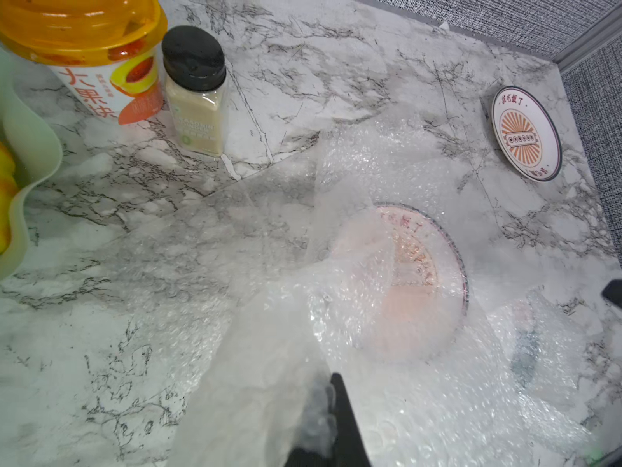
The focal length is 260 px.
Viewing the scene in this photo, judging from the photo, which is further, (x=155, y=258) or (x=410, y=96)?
(x=410, y=96)

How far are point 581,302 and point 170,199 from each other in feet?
2.123

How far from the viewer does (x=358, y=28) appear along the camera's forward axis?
0.397 meters

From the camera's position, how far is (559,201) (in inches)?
18.59

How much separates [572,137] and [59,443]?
2.907 ft

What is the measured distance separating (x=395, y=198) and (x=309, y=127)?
0.143 meters

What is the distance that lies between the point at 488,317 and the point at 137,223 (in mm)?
444

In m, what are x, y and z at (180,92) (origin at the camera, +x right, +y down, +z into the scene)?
(-0.098, -0.099, 0.202)

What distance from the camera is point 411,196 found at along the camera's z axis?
1.184ft

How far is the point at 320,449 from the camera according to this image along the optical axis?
0.203ft

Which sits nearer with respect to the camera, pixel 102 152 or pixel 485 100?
pixel 102 152

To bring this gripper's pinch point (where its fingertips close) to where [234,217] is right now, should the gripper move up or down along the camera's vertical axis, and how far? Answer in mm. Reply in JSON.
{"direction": "up", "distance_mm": 67}

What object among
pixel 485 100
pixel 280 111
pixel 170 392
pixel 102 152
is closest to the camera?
pixel 170 392

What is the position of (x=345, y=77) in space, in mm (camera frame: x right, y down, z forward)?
(50, -206, 369)

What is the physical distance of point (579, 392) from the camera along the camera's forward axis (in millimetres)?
385

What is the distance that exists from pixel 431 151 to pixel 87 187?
1.383ft

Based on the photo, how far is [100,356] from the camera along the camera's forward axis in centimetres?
22.2

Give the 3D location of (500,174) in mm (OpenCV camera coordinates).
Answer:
(323, -95, 433)

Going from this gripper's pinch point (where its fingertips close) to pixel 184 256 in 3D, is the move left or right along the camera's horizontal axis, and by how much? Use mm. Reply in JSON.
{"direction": "left", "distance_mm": 126}

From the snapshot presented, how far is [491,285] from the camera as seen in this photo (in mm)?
374

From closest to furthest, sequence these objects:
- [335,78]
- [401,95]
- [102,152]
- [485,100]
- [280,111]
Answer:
[102,152], [280,111], [335,78], [401,95], [485,100]

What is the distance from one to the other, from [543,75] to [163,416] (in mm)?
854

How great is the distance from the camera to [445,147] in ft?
1.327

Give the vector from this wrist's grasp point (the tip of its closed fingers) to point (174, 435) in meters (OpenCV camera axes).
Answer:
(-0.120, 0.110, 0.131)

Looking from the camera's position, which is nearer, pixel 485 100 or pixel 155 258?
pixel 155 258

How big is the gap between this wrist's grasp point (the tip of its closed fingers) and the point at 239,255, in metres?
0.197

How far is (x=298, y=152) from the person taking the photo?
0.321 metres
